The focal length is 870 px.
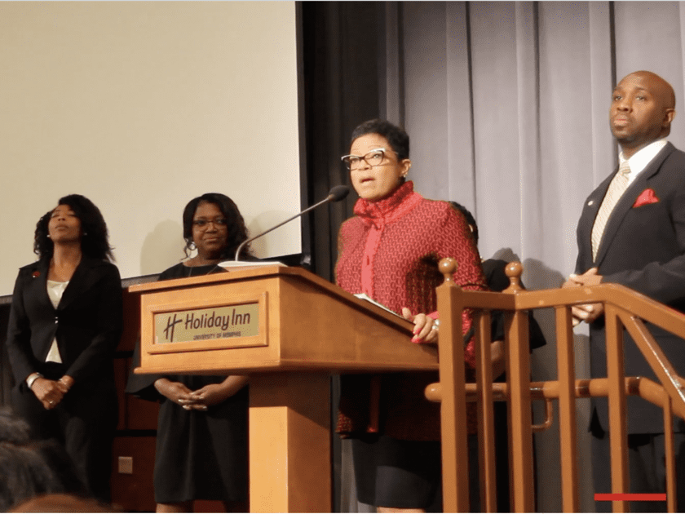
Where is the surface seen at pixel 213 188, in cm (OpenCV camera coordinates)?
(-55, -30, 372)

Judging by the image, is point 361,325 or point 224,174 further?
point 224,174

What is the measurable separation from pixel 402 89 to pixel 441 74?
7.1 inches

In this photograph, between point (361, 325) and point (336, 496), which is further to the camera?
point (336, 496)

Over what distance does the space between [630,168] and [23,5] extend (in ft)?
11.6

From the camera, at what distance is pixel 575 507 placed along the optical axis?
150 centimetres

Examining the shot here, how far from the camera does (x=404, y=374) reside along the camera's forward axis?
2.24 m

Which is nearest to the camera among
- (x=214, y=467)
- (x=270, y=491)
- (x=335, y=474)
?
(x=270, y=491)

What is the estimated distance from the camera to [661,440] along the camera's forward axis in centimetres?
194

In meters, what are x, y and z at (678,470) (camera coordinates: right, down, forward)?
(0.73, 0.46, 1.92)

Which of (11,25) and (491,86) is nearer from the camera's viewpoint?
(491,86)

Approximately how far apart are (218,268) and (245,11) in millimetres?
1357

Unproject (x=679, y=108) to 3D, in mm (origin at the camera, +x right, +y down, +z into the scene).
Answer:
(1115, -493, 2933)

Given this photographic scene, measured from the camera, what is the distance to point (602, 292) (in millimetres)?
1571

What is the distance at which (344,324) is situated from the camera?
175cm

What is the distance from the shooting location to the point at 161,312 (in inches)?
72.1

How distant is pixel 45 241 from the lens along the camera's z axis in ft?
12.1

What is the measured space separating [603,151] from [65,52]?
272cm

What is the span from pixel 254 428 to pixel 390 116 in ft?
6.89

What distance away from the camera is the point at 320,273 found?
3726 millimetres

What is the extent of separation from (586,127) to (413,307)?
1.29 m

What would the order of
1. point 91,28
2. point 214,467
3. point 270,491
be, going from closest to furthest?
point 270,491
point 214,467
point 91,28

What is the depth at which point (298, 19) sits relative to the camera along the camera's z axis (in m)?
3.57
